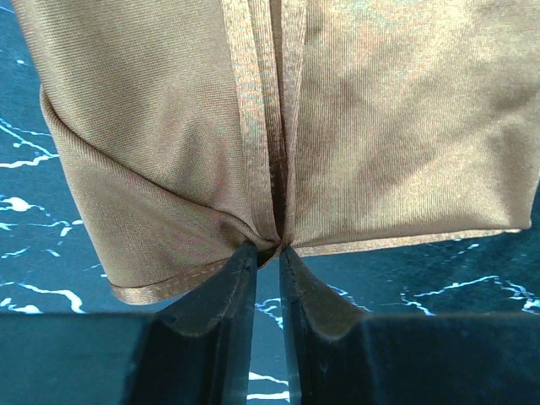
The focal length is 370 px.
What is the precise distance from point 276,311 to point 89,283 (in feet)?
0.274

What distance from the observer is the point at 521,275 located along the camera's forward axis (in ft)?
0.535

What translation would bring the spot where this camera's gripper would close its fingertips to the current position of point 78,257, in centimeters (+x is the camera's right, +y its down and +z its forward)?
(-7.8, 0.4, 0.2)

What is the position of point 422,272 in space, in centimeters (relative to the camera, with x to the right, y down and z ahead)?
(6.7, 3.1, 16.0)

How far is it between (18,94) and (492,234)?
18.3 centimetres

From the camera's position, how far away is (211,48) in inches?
4.41

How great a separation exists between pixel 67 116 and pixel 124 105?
1.8cm

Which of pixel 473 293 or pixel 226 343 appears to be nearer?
pixel 226 343

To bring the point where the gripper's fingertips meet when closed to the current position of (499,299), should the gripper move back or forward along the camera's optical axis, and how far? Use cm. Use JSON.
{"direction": "forward", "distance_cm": 2.0}

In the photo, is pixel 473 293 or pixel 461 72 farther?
pixel 473 293

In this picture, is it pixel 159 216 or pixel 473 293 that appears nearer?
pixel 159 216

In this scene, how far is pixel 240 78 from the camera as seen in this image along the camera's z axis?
0.113 m

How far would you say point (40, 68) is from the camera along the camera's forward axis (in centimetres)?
11.0

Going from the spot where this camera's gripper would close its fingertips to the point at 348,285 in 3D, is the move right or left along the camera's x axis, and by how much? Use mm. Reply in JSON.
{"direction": "right", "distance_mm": 36}

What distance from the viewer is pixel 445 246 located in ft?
0.507

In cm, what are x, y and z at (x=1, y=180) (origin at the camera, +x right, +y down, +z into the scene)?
(-10.0, -0.8, 13.5)

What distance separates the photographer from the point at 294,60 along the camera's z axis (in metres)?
0.112

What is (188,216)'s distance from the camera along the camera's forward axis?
13.2 centimetres

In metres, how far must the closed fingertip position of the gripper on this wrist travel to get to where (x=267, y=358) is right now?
0.067

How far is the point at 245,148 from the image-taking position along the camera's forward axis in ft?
0.400

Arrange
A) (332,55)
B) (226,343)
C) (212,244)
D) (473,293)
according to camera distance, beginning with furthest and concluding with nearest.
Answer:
1. (473,293)
2. (212,244)
3. (332,55)
4. (226,343)

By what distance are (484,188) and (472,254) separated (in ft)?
0.115

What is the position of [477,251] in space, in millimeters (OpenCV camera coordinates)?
(90, 21, 156)

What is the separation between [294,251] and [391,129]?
54 millimetres

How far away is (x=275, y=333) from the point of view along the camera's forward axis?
0.572 ft

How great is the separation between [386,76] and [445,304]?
111mm

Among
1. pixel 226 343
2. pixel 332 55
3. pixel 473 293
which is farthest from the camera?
pixel 473 293
